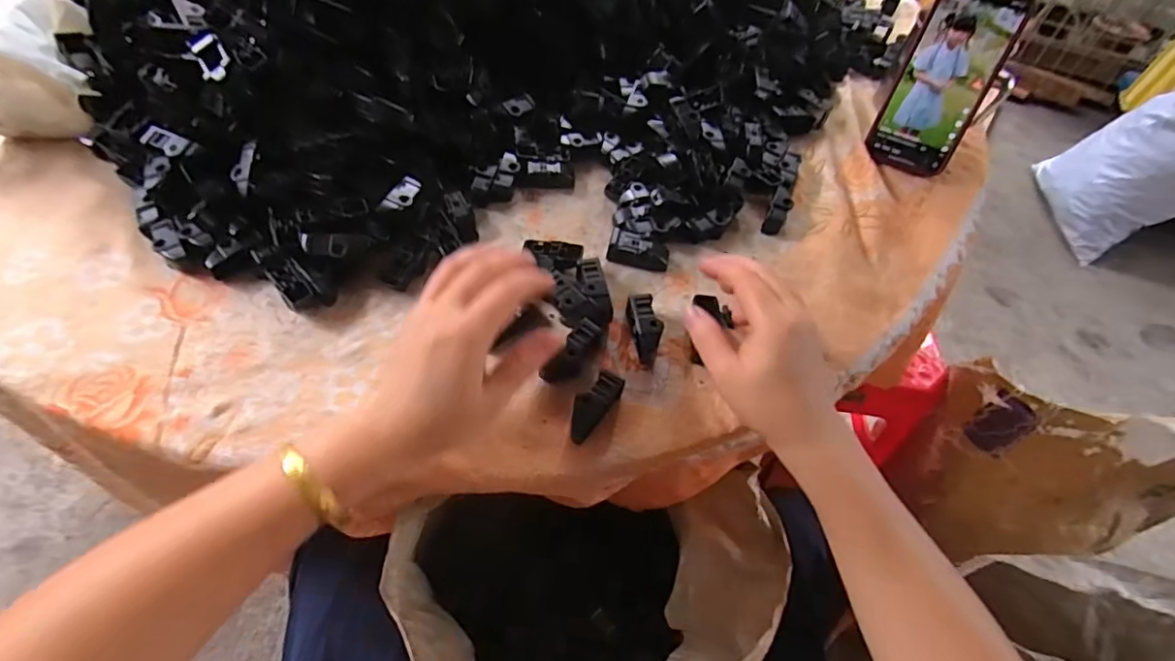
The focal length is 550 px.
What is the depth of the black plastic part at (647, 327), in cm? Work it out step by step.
Opposite edges: (630, 295), (652, 367)
Real span ≈ 5.3 cm
Span in the image = √((652 − 630)² + (367 − 295)²) = 75 px
Distance from the camera = focal length × real span ÷ span in the image = 550 × 5.3 ÷ 75 = 38.9 cm
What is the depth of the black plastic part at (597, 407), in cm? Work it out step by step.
Opposite edges: (623, 378), (571, 441)
Real span ≈ 5.3 cm
Span in the image = √((623 − 571)² + (441 − 378)²) = 82 px
Distance from the camera = focal length × real span ÷ span in the image = 550 × 5.3 ÷ 82 = 35.5 cm
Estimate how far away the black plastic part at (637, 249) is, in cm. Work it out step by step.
Opposite edges: (608, 243), (668, 259)
Real span ≈ 4.9 cm
Span in the image = √((668 − 608)² + (259 − 243)²) = 62 px
Distance from the camera = focal length × real span ÷ span in the image = 550 × 4.9 ÷ 62 = 43.5 cm
